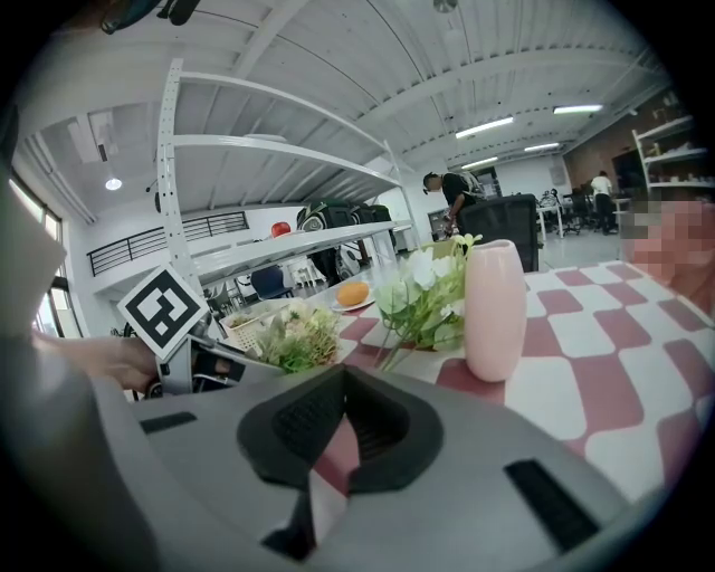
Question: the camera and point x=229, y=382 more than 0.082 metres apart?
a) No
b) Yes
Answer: b) Yes

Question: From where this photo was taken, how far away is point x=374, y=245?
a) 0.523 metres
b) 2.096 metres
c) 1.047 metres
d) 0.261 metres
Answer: b) 2.096 metres

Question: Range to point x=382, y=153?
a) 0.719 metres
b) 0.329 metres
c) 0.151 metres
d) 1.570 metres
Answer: d) 1.570 metres

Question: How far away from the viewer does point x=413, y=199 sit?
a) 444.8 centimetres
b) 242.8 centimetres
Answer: a) 444.8 centimetres

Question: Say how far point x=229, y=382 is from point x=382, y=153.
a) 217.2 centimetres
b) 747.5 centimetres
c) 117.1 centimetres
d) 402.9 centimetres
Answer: a) 217.2 centimetres

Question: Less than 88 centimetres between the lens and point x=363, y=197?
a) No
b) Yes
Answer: a) No

